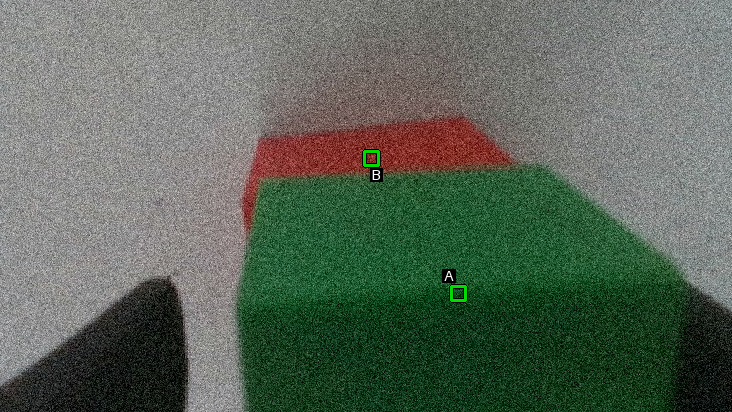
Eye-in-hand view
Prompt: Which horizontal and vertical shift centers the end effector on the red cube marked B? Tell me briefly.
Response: 5 millimetres to the left and 10 millimetres up.

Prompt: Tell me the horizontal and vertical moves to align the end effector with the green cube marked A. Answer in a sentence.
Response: Shift 5 millimetres to the right and 25 millimetres up.

